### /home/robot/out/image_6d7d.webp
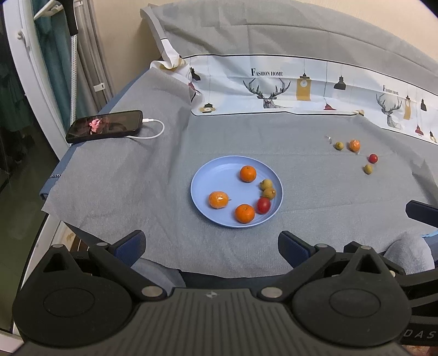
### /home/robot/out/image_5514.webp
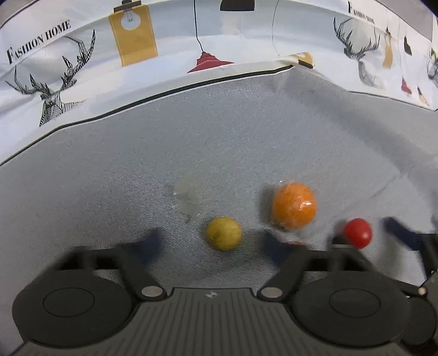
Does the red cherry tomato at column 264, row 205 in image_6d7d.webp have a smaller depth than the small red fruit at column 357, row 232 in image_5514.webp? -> no
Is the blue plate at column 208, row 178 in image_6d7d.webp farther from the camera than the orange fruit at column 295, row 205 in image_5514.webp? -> yes
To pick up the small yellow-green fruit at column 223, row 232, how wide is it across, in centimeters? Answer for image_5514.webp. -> 2.8 centimetres
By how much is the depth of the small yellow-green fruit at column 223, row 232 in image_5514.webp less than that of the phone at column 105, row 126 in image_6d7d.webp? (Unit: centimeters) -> 20.4 centimetres
